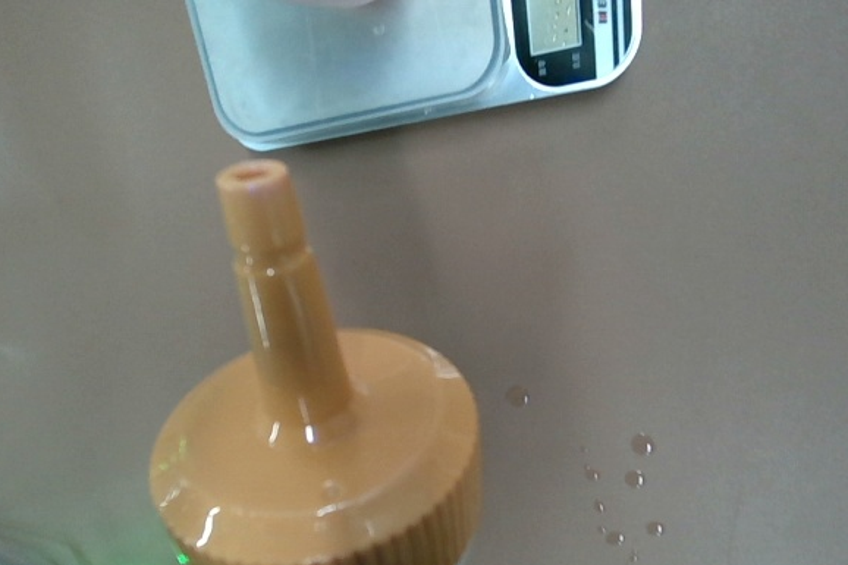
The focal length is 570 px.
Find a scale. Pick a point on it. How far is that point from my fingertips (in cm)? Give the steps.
Where the fingertips would meet: pixel (380, 561), depth ~ 16.4 cm
Scale: pixel (298, 74), depth ~ 26.4 cm
Ahead = object depth - fingertip depth = 26.4 - 16.4 = 10.0 cm
Right of the fingertips ~ -4.5 cm
Down from the fingertips ~ -19.1 cm
Straight-line distance = sqrt(ahead**2 + right**2 + down**2) = sqrt(10.0**2 + (-4.5)**2 + (-19.1)**2) = 22.0 cm
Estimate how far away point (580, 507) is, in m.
0.348
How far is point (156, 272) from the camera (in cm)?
37.6
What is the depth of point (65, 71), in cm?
33.9
